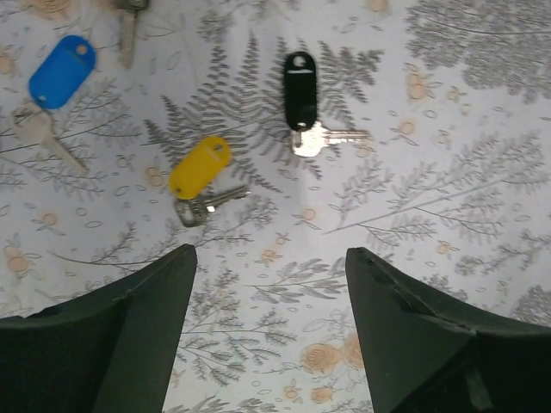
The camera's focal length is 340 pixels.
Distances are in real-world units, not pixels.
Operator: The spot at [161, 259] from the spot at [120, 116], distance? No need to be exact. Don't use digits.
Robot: Thirteen centimetres.
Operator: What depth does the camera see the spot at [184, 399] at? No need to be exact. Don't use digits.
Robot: Twenty-seven centimetres.
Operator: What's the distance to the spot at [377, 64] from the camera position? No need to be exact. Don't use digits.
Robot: Twenty-one centimetres.
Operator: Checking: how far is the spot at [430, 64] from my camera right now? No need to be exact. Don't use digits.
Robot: Twenty-one centimetres.
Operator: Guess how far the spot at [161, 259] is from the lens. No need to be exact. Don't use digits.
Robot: Twelve centimetres.
